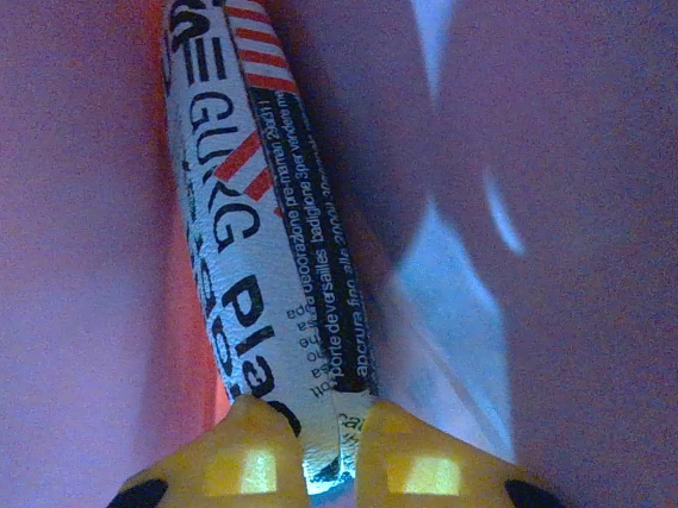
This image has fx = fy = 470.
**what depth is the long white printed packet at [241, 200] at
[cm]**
9.7 cm

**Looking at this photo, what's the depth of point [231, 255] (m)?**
0.097 m

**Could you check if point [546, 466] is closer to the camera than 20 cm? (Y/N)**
Y

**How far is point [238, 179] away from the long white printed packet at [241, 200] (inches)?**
0.2 in

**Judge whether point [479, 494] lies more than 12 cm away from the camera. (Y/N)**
N

